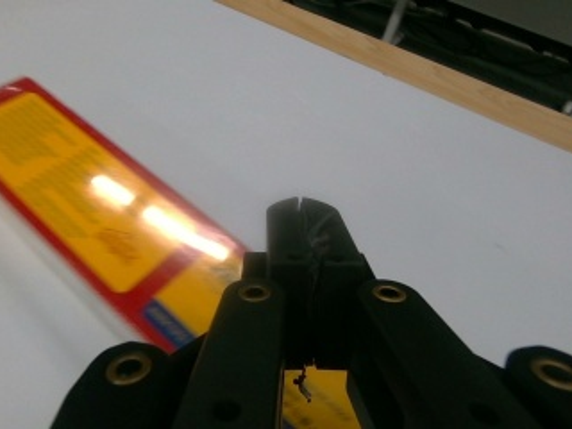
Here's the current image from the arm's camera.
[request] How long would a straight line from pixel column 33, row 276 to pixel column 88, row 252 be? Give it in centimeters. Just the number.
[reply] 7.1
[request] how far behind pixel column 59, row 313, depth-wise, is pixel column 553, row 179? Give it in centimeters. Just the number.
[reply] 13.0
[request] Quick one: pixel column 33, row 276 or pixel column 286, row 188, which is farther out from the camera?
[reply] pixel column 286, row 188
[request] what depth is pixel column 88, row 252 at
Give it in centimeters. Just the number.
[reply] 14.4
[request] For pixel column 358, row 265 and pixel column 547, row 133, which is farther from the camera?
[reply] pixel column 547, row 133
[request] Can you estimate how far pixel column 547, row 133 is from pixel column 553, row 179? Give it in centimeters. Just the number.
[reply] 9.8
